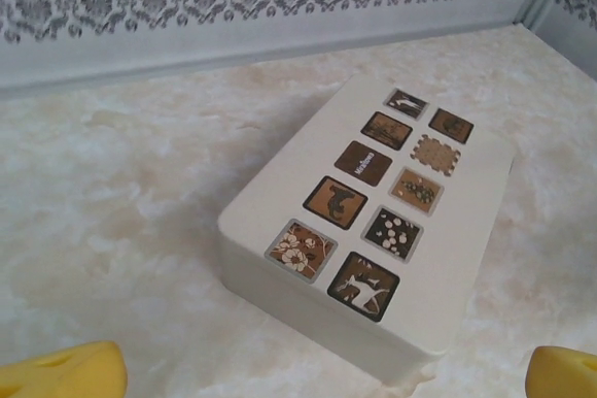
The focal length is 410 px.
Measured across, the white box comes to 176mm.
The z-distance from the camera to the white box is 259mm.
